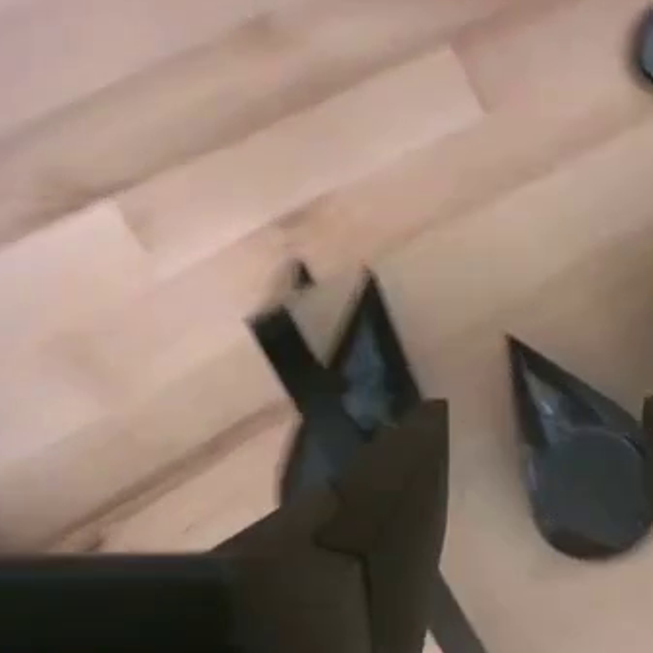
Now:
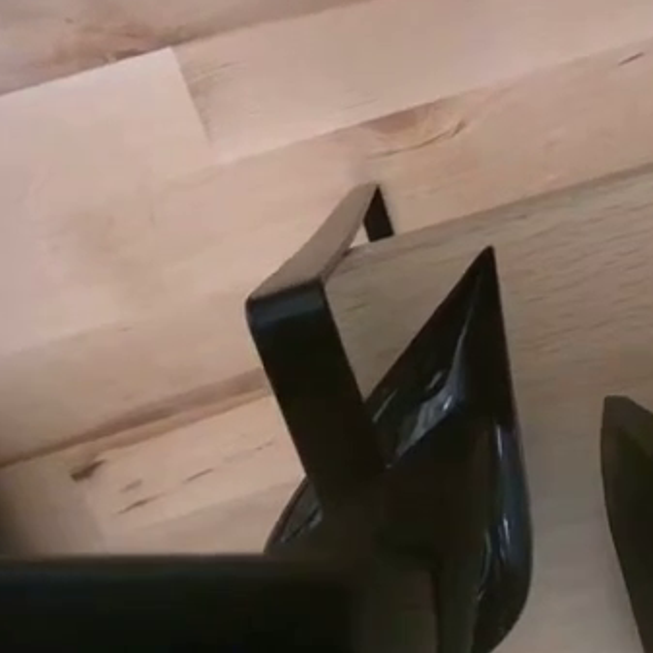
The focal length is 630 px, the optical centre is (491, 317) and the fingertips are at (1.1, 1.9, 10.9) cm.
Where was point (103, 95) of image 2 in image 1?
[60, 245]
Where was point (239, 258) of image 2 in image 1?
[191, 349]
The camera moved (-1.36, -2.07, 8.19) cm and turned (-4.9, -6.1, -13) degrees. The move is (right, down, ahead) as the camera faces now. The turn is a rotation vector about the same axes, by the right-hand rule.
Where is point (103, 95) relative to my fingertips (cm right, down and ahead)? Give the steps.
Match in image 1: (60, 245)
Lens distortion: small
Without the rotation = (60, 245) rotated by (4.9, 6.1, 13) degrees = (176, 112)
Shift in x = 176 - 103 = 73 px
Pixels from centre = 176 - 491 = -315 px
Depth = (focal length * move right - pixels from centre * move ahead) / shift = (630 * (-1.36) - (-315) * 8.19) / 73 = (-856.8 - (-2579.85)) / 73 = 1723.05 / 73 = 23.6 cm
Right of the camera: about -14.7 cm
Down from the camera: about -8.4 cm
From the fingertips = (right, down, depth) - fingertips = (-14.7, -8.4, 23.6) - (1.1, 1.9, 10.9) = (-15.8, -10.3, 12.7) cm
If I closed now, would that point be between the fingertips? no
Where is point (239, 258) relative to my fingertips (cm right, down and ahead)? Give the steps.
Match in image 1: (191, 349)
Lens distortion: small
Without the rotation = (191, 349) rotated by (4.9, 6.1, 13) degrees = (275, 237)
Shift in x = 275 - 239 = 36 px
Pixels from centre = 275 - 491 = -216 px
Depth = (focal length * move right - pixels from centre * move ahead) / shift = (630 * (-1.36) - (-216) * 8.19) / 36 = (-856.8 - (-1769.04)) / 36 = 912.24 / 36 = 25.3 cm
Right of the camera = (x - centre x) * depth / focal length = (239 - 491) * 25.3 / 630 = -10.1 cm
Down from the camera = (y - centre y) * depth / focal length = (258 - 317) * 25.3 / 630 = -2.4 cm
From the fingertips = (right, down, depth) - fingertips = (-10.1, -2.4, 25.3) - (1.1, 1.9, 10.9) = (-11.2, -4.3, 14.4) cm
If I closed now, would that point be between the fingertips? no
